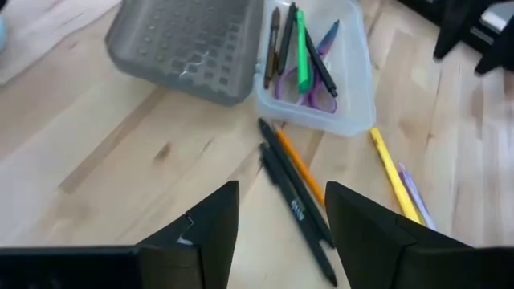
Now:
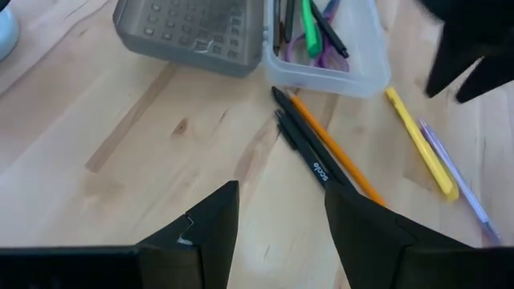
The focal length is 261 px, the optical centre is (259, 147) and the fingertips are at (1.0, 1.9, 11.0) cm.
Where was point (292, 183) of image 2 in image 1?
[269, 220]
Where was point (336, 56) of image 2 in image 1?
[325, 93]
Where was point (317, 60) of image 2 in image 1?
[307, 96]
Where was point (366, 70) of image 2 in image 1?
[353, 111]
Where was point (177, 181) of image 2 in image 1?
[154, 207]
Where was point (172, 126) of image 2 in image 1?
[155, 150]
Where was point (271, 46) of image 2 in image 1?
[261, 80]
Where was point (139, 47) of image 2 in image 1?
[130, 68]
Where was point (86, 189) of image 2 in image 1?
[57, 211]
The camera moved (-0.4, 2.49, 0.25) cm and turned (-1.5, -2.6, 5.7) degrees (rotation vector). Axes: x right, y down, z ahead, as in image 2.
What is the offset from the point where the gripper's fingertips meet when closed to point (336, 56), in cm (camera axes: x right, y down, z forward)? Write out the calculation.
Same point in image 1: (325, 93)
Lens distortion: small
Without the rotation = (325, 93) rotated by (1.5, 2.6, -5.7) degrees = (332, 78)
Shift in y = 78 - 56 = 22 px
Pixels from centre = 78 - 147 = -69 px
Depth = (focal length * move down - pixels from centre * move ahead) / shift = (261 * 2.49 - (-69) * 0.25) / 22 = (649.89 - (-17.25)) / 22 = 667.14 / 22 = 30.3 cm
Right of the camera = (x - centre x) * depth / focal length = (336 - 259) * 30.3 / 261 = 8.9 cm
Down from the camera = (y - centre y) * depth / focal length = (56 - 147) * 30.3 / 261 = -10.6 cm
From the fingertips = (right, down, depth) - fingertips = (8.9, -10.6, 30.3) - (1.0, 1.9, 11.0) = (7.9, -12.5, 19.3) cm
If I closed now, would that point be between the fingertips? no
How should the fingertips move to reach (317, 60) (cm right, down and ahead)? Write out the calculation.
Same point in image 1: (307, 96)
Lens distortion: small
Without the rotation = (307, 96) rotated by (1.5, 2.6, -5.7) degrees = (314, 83)
Shift in y = 83 - 60 = 23 px
Pixels from centre = 83 - 147 = -64 px
Depth = (focal length * move down - pixels from centre * move ahead) / shift = (261 * 2.49 - (-64) * 0.25) / 23 = (649.89 - (-16)) / 23 = 665.89 / 23 = 29.0 cm
Right of the camera = (x - centre x) * depth / focal length = (317 - 259) * 29.0 / 261 = 6.4 cm
Down from the camera = (y - centre y) * depth / focal length = (60 - 147) * 29.0 / 261 = -9.7 cm
From the fingertips = (right, down, depth) - fingertips = (6.4, -9.7, 29.0) - (1.0, 1.9, 11.0) = (5.4, -11.6, 18.0) cm
If I closed now, would that point be between the fingertips? no
